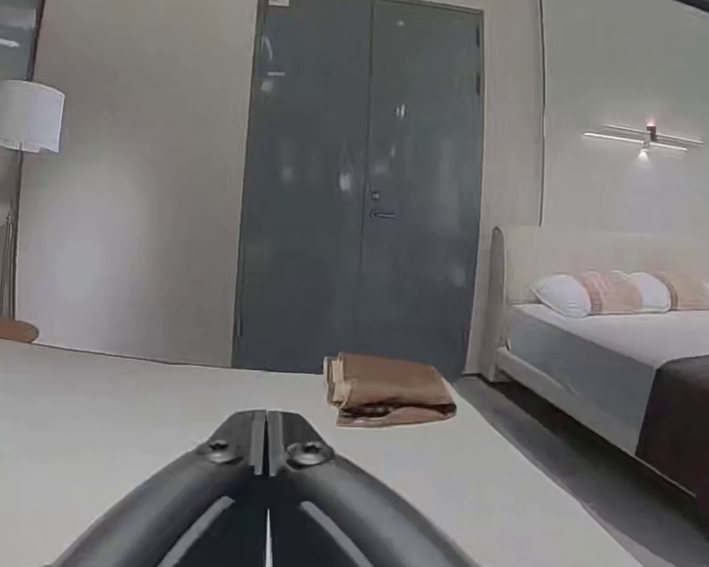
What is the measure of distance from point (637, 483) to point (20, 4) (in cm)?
385.2

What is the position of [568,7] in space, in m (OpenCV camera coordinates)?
(1.573, -1.840, 3.058)

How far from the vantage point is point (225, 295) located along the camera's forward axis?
2.915 metres

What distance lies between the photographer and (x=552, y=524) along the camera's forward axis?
0.725 metres

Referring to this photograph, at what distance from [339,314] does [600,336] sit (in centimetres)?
150.9

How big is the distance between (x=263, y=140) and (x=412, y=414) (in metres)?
2.150

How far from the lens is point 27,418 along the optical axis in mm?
847

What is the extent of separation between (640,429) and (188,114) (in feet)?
8.987

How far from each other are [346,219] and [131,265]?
1292mm

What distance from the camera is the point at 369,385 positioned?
44.81 inches

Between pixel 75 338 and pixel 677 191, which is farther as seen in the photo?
pixel 677 191

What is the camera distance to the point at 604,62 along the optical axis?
124.27 inches

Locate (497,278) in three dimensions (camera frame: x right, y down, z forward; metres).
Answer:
(0.876, -0.016, 3.089)

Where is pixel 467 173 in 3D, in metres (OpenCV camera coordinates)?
(0.713, -0.658, 3.089)

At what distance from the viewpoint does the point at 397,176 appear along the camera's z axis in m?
3.014

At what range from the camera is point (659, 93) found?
10.723ft

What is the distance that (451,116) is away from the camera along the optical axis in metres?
3.021

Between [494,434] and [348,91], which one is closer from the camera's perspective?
[494,434]

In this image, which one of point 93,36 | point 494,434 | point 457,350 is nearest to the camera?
point 494,434

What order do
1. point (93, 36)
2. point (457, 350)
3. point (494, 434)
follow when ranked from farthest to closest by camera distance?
1. point (457, 350)
2. point (93, 36)
3. point (494, 434)

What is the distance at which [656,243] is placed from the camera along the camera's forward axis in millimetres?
3202

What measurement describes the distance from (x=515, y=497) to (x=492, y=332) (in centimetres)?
239.2

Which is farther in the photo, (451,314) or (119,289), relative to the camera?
(451,314)
